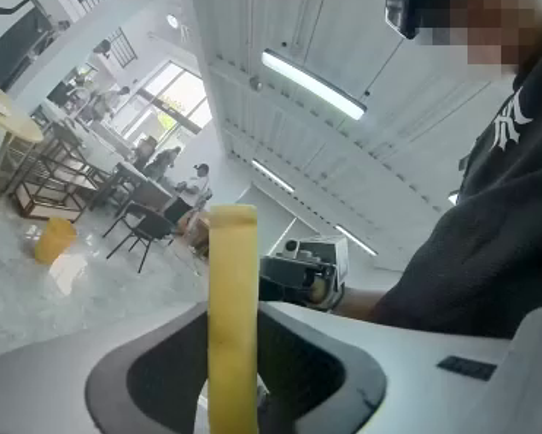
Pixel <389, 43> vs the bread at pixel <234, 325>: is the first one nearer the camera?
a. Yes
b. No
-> b. No
